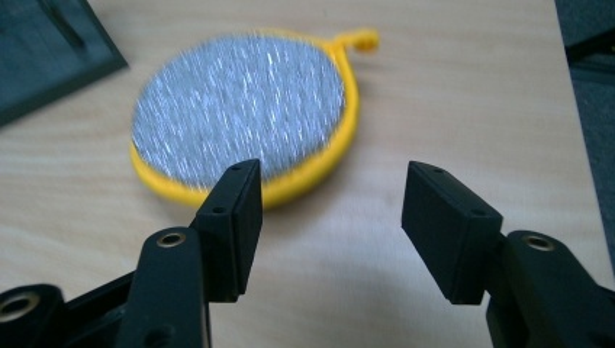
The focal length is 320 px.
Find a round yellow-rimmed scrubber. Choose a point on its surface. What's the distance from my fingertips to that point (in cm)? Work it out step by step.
Where the fingertips would meet: pixel (331, 198), depth ~ 11.2 cm
Round yellow-rimmed scrubber: pixel (253, 97), depth ~ 15.3 cm
Ahead = object depth - fingertip depth = 15.3 - 11.2 = 4.1 cm
Right of the fingertips ~ -3.5 cm
Down from the fingertips ~ -4.6 cm
Total distance = sqrt(ahead**2 + right**2 + down**2) = sqrt(4.1**2 + (-3.5)**2 + (-4.6)**2) = 7.1 cm
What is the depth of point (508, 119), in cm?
16.9
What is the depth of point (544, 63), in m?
0.188
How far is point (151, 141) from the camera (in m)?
0.146
